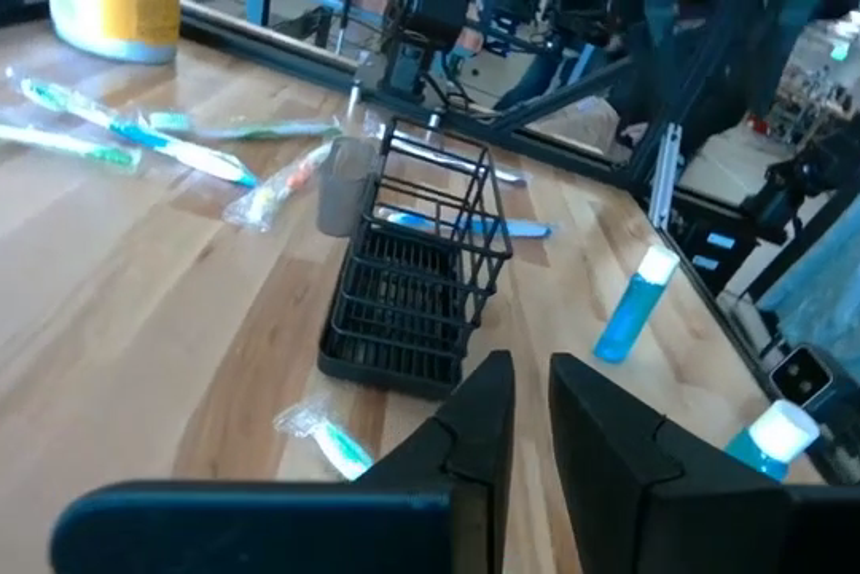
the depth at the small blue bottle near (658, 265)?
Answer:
Depth: 14.0 inches.
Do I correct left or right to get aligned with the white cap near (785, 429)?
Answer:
Right, as far as I can tell.
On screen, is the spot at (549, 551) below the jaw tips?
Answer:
Yes.
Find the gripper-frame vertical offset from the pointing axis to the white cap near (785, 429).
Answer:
I'd say 3.5 inches down.
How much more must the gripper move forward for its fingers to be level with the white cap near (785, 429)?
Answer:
Looks like 4.3 inches.
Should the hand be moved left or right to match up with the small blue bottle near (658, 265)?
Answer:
Right, that's it.
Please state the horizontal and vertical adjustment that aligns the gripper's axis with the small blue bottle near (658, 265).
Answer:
The gripper should go 4.4 inches right and 1.9 inches down.
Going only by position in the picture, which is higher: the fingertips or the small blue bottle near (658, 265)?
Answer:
In the picture, the small blue bottle near (658, 265) appears higher than the fingertips.
